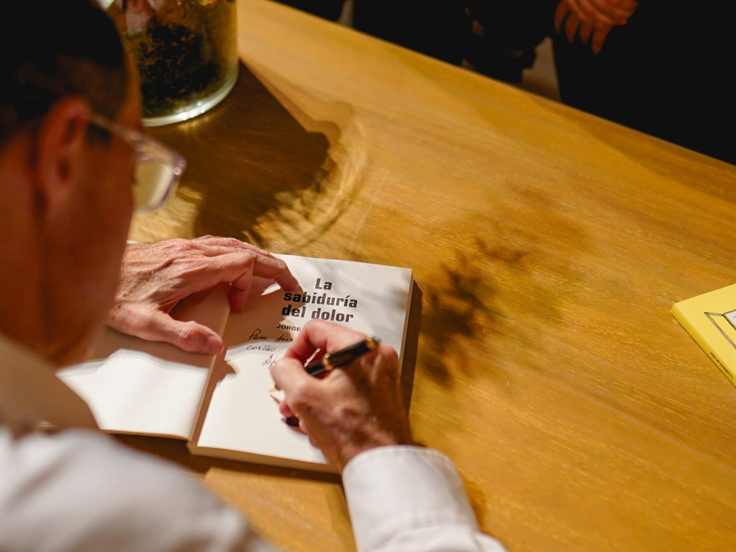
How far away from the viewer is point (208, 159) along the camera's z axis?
49.6 inches

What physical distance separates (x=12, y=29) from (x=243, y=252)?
488mm

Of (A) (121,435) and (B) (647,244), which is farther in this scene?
(B) (647,244)

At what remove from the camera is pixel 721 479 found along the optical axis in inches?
34.5

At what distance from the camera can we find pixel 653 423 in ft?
3.03

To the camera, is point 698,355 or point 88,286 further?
point 698,355

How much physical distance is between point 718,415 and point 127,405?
2.62ft

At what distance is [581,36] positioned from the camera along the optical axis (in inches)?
74.2

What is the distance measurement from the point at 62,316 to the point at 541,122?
100cm

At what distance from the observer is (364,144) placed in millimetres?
1292

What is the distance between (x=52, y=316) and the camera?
2.12 ft

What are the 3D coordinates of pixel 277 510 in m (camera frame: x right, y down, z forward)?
(-0.11, 0.28, 0.82)

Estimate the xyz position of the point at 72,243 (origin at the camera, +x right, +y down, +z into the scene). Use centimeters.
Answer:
(-28, -3, 63)

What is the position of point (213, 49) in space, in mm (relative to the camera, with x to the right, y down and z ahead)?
(-289, -423, 1267)

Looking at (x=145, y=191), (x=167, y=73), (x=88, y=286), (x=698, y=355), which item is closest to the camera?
(x=88, y=286)

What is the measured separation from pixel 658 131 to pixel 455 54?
2.27ft

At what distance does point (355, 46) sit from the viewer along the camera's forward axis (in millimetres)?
1481

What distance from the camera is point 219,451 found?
2.82 feet

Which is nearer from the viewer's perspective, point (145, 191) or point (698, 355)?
point (145, 191)

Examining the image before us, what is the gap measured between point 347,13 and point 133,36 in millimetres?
1920

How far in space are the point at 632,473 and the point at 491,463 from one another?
0.59 feet

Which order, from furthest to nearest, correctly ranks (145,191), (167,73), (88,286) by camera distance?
(167,73) > (145,191) > (88,286)

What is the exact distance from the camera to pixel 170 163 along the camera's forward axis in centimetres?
74
